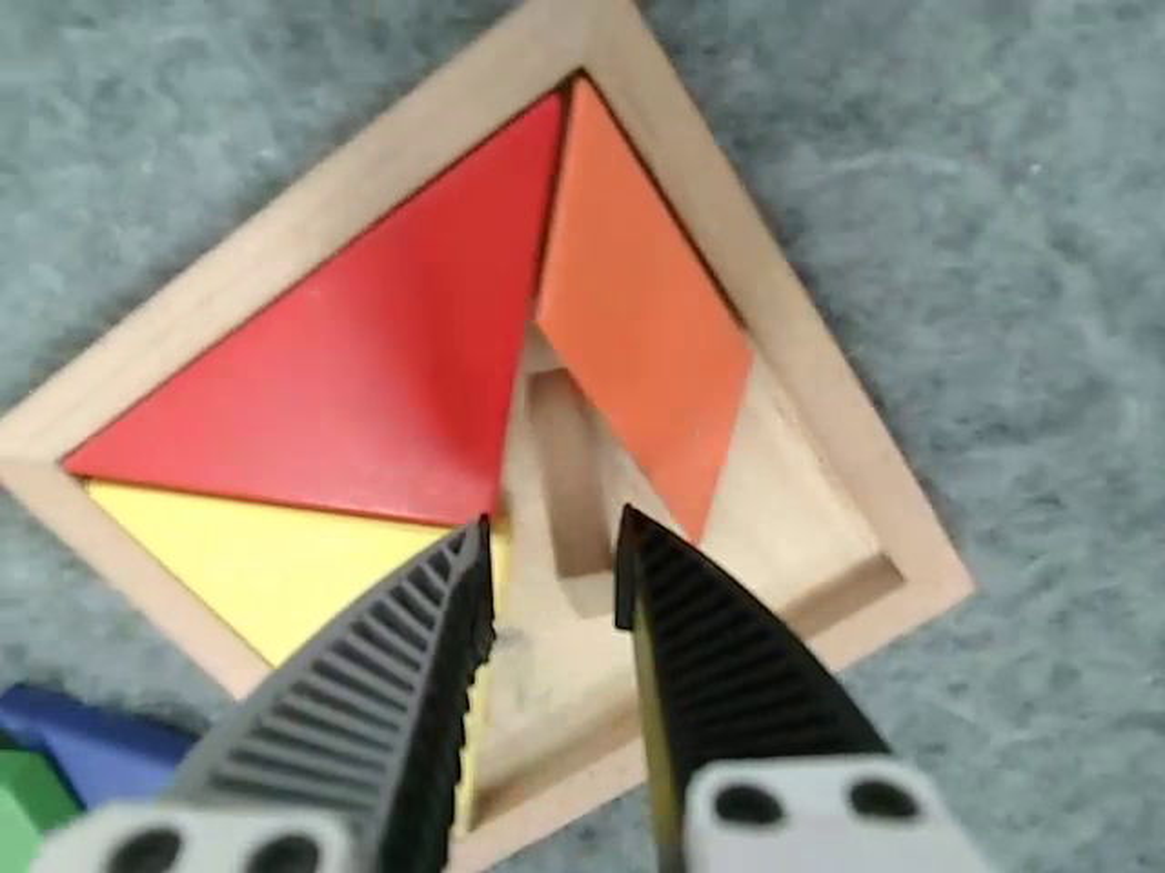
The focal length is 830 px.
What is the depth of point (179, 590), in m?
0.154
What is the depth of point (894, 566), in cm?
16.0
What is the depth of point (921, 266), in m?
0.141
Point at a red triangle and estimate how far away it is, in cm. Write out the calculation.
Position in the image: (357, 399)
Opposite edges: (308, 277), (485, 511)
Size in pixels = sqrt((485 - 308)^2 + (511 - 277)^2) = 293 px
True size: about 4.9 cm
Distance = focal length * true size / size in pixels = 830 * 4.9 / 293 = 13.9 cm
